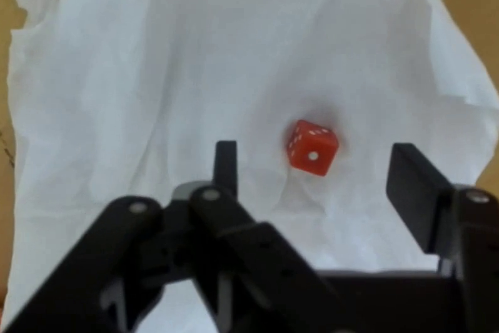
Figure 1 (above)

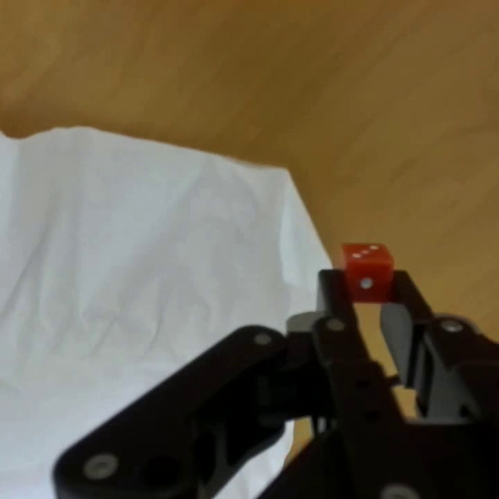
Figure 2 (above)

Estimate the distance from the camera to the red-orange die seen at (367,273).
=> 15.9 centimeters
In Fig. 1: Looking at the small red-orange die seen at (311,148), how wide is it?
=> 1.9 centimeters
